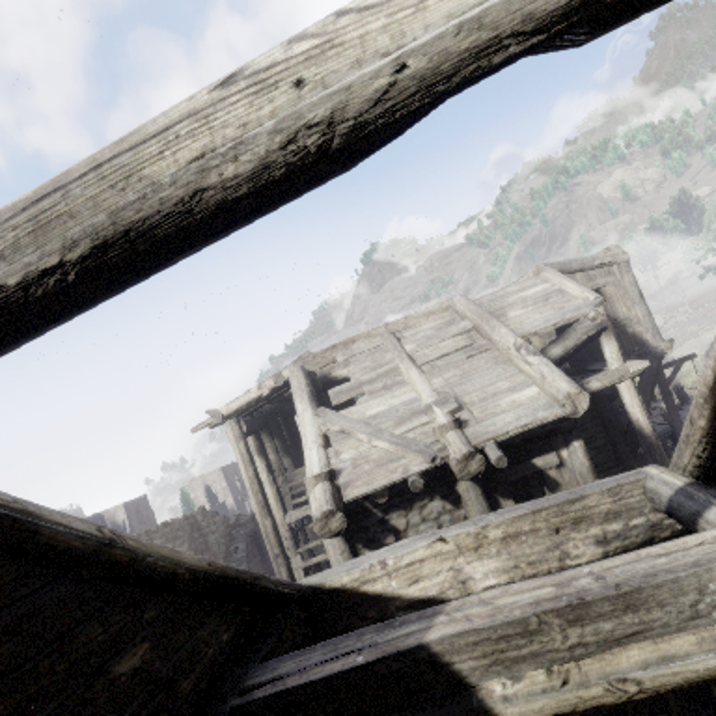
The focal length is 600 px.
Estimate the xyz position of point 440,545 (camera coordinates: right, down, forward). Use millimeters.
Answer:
(932, 2101, 6450)

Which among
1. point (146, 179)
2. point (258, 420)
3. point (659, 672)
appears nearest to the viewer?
point (146, 179)

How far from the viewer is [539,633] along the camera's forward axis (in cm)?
393

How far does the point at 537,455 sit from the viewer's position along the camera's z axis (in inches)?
426

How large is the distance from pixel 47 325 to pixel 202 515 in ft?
113

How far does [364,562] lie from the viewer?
22.0 feet

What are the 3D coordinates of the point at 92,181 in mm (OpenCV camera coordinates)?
(-891, -586, 2155)

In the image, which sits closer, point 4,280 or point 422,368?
point 4,280

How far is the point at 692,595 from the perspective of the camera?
377cm

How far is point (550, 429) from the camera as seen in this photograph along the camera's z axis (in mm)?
10743

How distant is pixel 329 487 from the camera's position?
34.1 ft

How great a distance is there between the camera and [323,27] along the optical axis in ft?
6.60

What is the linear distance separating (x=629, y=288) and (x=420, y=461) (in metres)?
9.22

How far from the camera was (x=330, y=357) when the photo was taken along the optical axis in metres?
15.6

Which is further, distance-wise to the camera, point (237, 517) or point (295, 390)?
point (237, 517)

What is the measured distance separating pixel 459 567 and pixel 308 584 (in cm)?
176

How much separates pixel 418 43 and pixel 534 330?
1183 cm

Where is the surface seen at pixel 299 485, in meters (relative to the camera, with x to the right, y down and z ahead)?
(-1.94, 4.36, 20.02)

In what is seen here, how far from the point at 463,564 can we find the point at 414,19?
5.71m

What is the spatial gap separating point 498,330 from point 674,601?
31.4ft

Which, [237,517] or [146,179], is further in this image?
[237,517]

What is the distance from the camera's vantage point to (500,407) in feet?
36.1

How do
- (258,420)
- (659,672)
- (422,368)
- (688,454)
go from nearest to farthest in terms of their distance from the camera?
(659,672), (688,454), (422,368), (258,420)
